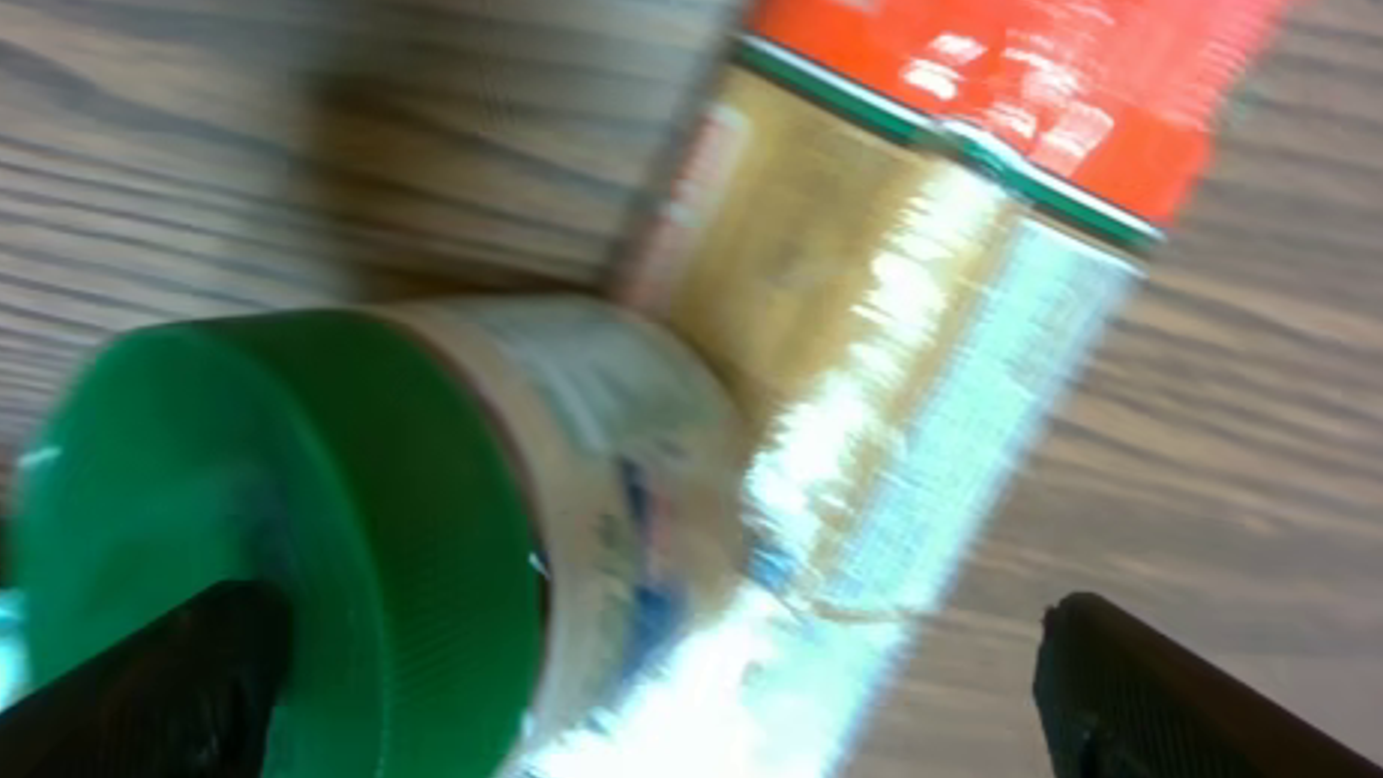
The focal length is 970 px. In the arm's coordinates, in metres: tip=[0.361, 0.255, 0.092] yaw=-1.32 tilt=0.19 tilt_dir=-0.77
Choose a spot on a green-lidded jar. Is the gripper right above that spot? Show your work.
Green-lidded jar: pixel (453, 465)
Going straight down, the gripper lands at: (612, 427)
Gap right in the image ≈ -0.019 m
Gap up in the image ≈ 0.013 m (measured parallel to the ground, though from here the point appears below the landing spot)
Image right, in the arm's axes = (cos(yaw), sin(yaw)) = (cos(-1.32), sin(-1.32)) = (0.248, -0.969)
Image up, in the arm's axes = (-sin(yaw), cos(yaw)) = (0.969, 0.248)
Move = gap right * image right + gap up * image up = -0.019 * (0.248, -0.969) + 0.013 * (0.969, 0.248) = (0.008, 0.022) m
Goal = tip + move = (0.361, 0.255) + (0.008, 0.022) = (0.369, 0.277) m
Distance to move = sqrt(0.008^2 + 0.022^2) = 0.023 m
Lined up (within 0.02 m)? 0.023 >= 0.02, so no
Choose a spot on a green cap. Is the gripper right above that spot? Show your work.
Green cap: pixel (267, 447)
Going straight down, the gripper lands at: (612, 427)
Gap right in the image ≈ -0.037 m
Gap up in the image ≈ 0.019 m (measured parallel to the ground, though from here the point appears below the landing spot)
Image right, in the arm's axes = (cos(yaw), sin(yaw)) = (cos(-1.32), sin(-1.32)) = (0.248, -0.969)
Image up, in the arm's axes = (-sin(yaw), cos(yaw)) = (0.969, 0.248)
Move = gap right * image right + gap up * image up = -0.037 * (0.248, -0.969) + 0.019 * (0.969, 0.248) = (0.009, 0.041) m
Goal = tip + move = (0.361, 0.255) + (0.009, 0.041) = (0.370, 0.296) m
Distance to move = sqrt(0.009^2 + 0.041^2) = 0.042 m
Lined up (within 0.02 m)? 0.042 >= 0.02, so no
